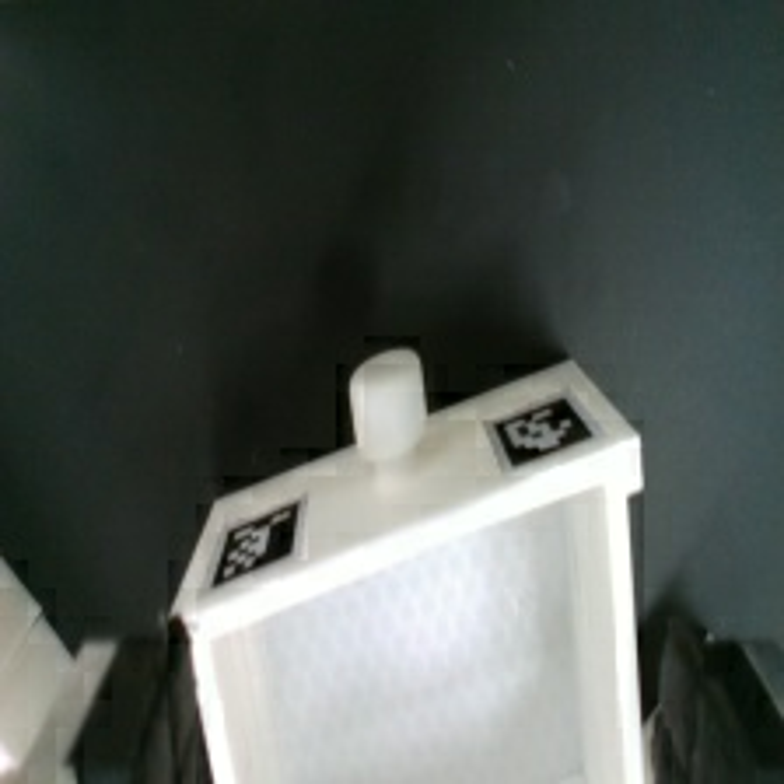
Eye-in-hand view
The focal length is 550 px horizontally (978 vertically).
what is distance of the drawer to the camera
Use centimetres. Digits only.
13.2
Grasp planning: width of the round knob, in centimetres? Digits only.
1.8
